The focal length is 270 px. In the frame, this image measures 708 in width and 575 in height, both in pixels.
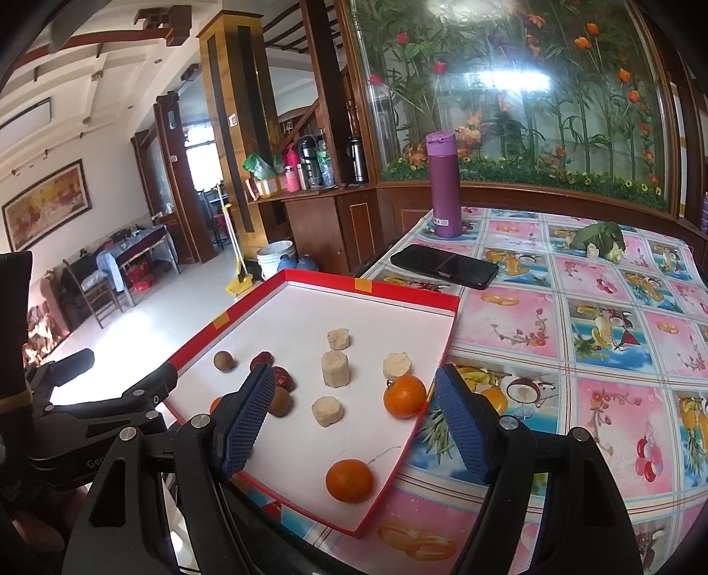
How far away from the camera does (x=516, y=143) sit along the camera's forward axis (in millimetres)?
1020

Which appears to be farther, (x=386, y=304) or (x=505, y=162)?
(x=505, y=162)

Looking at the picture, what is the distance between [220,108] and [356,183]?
1388 mm

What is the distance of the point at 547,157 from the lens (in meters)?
0.96

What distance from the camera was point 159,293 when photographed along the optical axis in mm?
2722

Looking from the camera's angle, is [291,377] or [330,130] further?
[330,130]

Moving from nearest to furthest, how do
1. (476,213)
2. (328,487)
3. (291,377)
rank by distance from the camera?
(328,487) < (291,377) < (476,213)

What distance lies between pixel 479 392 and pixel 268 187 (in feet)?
6.38

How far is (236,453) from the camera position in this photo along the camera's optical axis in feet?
0.23

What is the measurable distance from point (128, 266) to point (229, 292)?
213.6 cm

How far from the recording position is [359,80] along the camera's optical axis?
3.873 feet

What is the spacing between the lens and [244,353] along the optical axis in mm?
290

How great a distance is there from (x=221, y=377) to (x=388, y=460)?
19.1cm

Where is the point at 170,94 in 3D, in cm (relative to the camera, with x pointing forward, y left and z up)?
(220.1, 236.4, 261.6)

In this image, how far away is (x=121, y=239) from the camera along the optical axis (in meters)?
2.92

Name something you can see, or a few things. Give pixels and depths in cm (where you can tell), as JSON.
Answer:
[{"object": "red-rimmed white tray", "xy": [248, 304], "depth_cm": 35.4}, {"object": "green vegetable", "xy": [599, 239]}, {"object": "purple bottle", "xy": [444, 183], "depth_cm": 48.8}, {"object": "patterned tablecloth", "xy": [575, 354], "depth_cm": 21.2}, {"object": "black phone", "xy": [444, 266], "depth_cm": 40.2}]

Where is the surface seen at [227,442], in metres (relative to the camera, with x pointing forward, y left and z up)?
(0.067, 0.037, -0.044)

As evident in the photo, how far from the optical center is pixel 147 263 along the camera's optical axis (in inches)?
123.64
